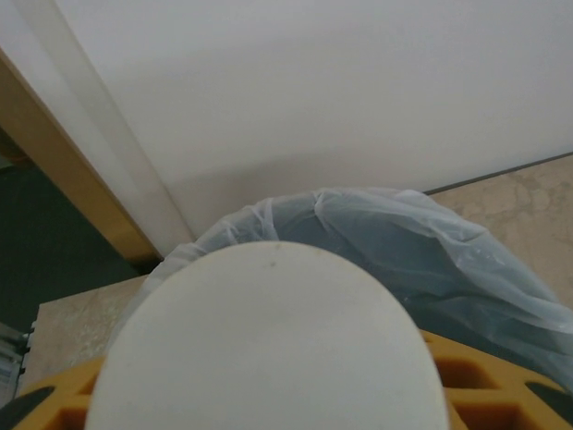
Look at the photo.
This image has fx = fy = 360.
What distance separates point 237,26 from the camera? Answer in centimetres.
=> Roughly 33.2 cm from the viewpoint.
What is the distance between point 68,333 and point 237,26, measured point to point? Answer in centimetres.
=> 46.9 cm or so.
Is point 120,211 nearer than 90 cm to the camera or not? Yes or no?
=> Yes.
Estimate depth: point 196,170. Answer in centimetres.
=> The depth is 45.7 cm.
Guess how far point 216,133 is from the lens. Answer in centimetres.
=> Somewhere near 42.1 cm.
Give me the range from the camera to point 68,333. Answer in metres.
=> About 0.507 m from the camera.
